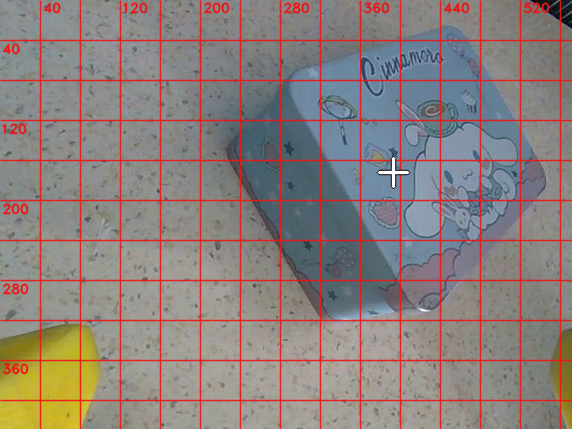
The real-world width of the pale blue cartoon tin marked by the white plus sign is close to 12.7 cm.
